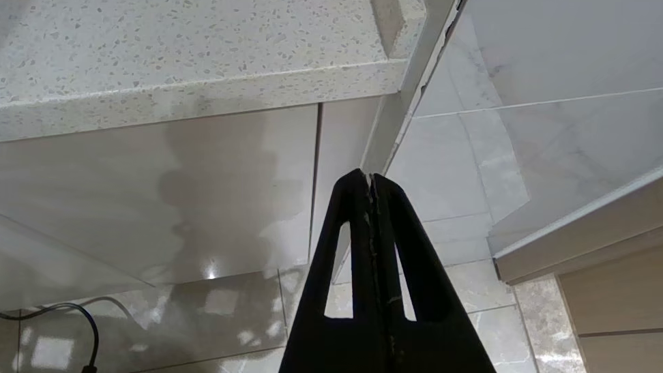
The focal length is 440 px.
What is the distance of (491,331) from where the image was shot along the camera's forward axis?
3.634 ft

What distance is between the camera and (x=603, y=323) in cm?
102.5

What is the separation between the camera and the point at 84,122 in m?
0.286

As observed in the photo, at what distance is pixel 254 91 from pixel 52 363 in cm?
102.4

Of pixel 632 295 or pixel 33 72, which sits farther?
pixel 632 295

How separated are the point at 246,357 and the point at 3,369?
552 millimetres

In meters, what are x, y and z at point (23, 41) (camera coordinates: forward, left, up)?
(0.273, 0.192, 0.090)

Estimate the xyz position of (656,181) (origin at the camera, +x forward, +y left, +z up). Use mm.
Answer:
(648, -480, 7)

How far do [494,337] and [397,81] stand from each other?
0.994 meters

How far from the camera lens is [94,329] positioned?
0.988 metres

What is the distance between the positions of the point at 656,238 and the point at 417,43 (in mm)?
655

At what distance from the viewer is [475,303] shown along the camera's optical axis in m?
1.113

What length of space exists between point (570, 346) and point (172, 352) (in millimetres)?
1011

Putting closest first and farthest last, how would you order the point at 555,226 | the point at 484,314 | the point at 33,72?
the point at 33,72
the point at 555,226
the point at 484,314

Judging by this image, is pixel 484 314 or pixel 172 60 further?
pixel 484 314

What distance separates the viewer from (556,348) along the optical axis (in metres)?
1.133

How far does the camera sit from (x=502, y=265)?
1.110 meters

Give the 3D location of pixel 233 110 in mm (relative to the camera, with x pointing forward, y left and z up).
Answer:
(302, 67, 52)

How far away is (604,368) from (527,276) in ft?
1.059

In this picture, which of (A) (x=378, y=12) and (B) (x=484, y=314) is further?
(B) (x=484, y=314)

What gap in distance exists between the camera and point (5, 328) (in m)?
0.985

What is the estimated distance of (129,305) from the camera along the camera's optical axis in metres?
1.004

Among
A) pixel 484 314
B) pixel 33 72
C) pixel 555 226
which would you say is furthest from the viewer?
pixel 484 314
